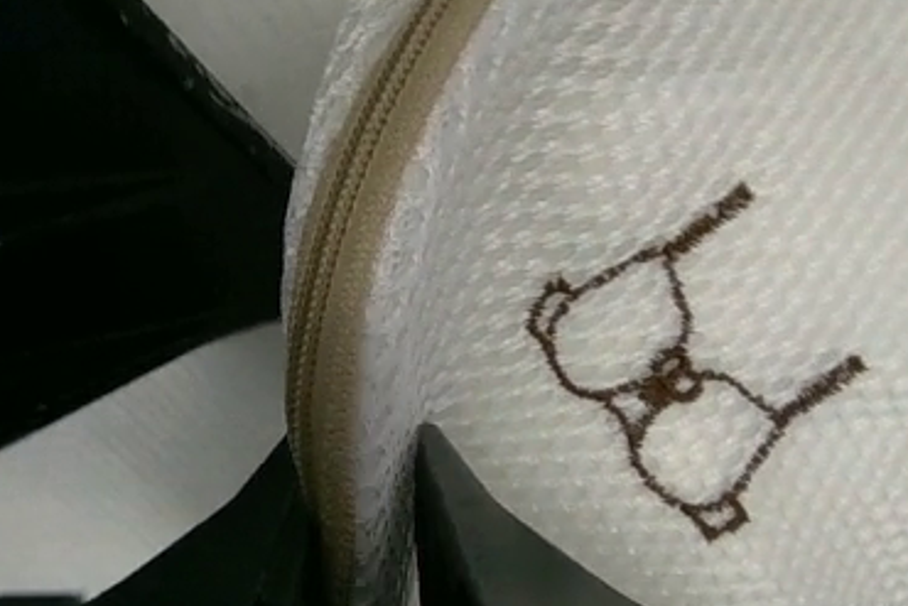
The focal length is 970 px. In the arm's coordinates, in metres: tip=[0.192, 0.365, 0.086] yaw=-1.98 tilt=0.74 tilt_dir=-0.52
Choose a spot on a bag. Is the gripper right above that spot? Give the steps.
Bag: pixel (707, 195)
Spot straight below the gripper: (366, 418)
Error right in the picture ≈ 0.046 m
Error up in the picture ≈ 0.035 m
Picture right, in the arm's axes = (cos(yaw), sin(yaw)) = (cos(-1.98), sin(-1.98)) = (-0.398, -0.917)
Picture up, in the arm's axes = (-sin(yaw), cos(yaw)) = (0.917, -0.398)
Move = error right · picture right + error up · picture up = 0.046 · (-0.398, -0.917) + 0.035 · (0.917, -0.398) = (0.014, -0.056) m
Goal = tip + move = (0.192, 0.365) + (0.014, -0.056) = (0.206, 0.309) m
Distance to move = √(0.014² + (-0.056)²) = 0.058 m
Lined up (within 0.02 m)? 0.058 ≥ 0.02, so no
